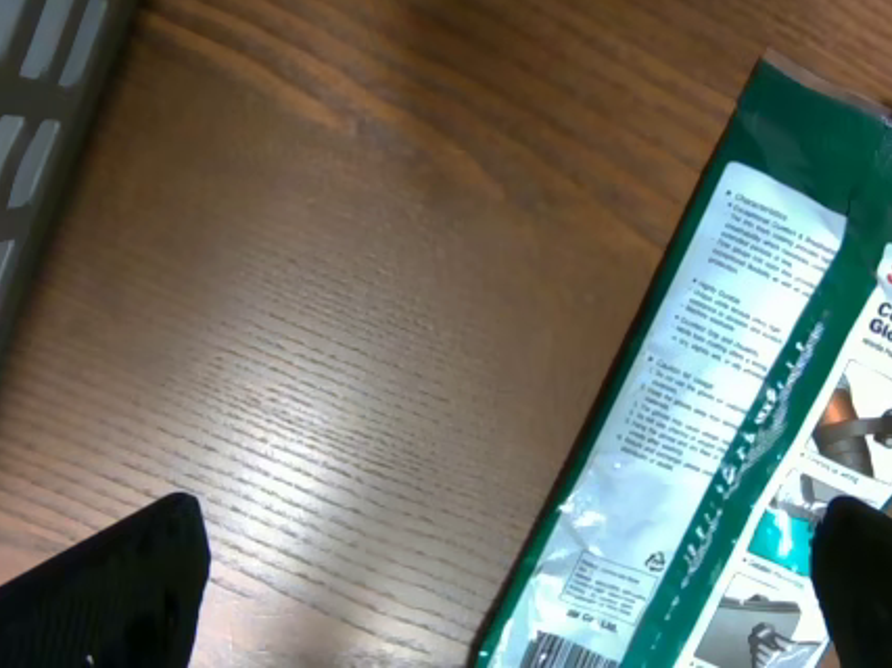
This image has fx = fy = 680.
How far are the fingers' ends from the green glove pack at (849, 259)?
=> I estimate 8.2 inches.
